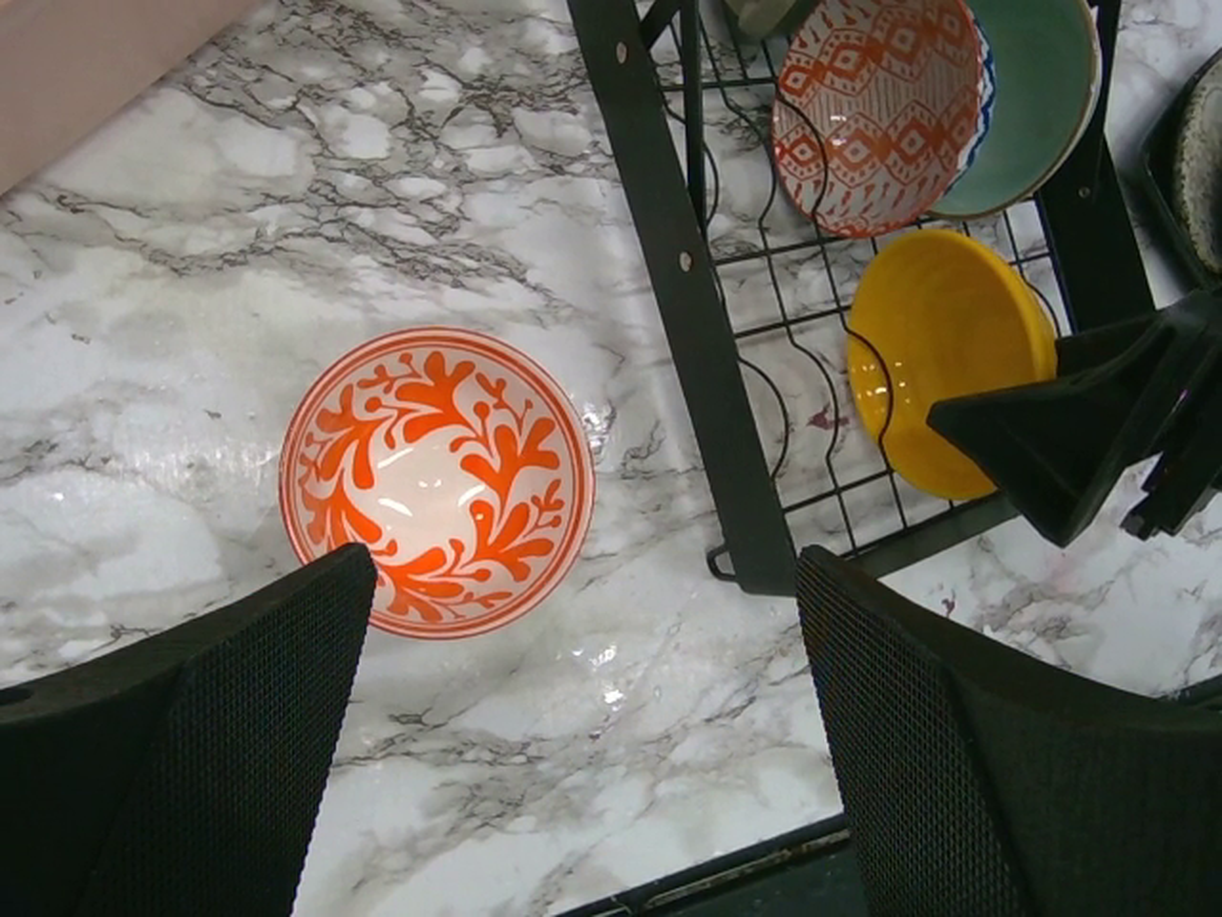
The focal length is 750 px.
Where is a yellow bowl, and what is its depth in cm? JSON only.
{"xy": [957, 325], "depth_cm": 36.4}
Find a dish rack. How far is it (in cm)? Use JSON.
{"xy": [753, 287], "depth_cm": 40.2}
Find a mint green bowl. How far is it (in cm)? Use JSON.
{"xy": [1045, 39], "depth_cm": 34.9}
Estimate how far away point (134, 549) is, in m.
0.286
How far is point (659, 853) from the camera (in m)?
0.353
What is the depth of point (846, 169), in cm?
40.0
